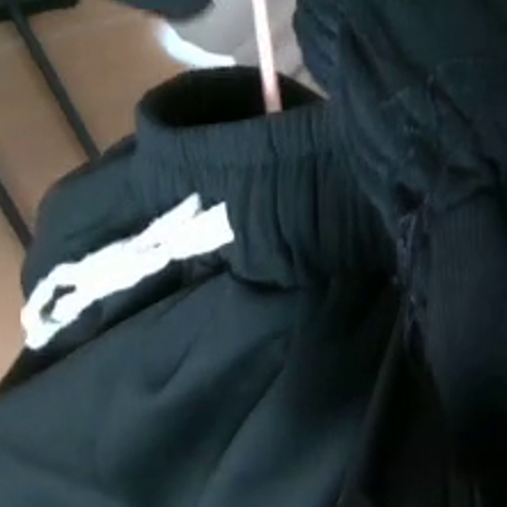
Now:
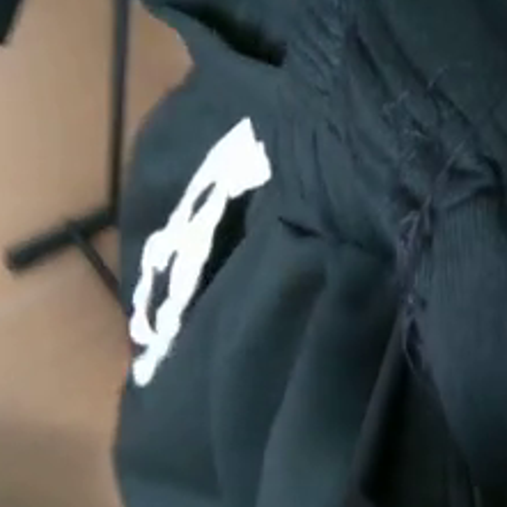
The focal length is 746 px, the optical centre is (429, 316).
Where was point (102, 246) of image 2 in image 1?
out of view
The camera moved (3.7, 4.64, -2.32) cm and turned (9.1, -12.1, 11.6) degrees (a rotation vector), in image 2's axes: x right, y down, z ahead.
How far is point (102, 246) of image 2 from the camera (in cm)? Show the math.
Same point in image 1: out of view, so can't triangulate
Estimated depth ≈ 130.8 cm
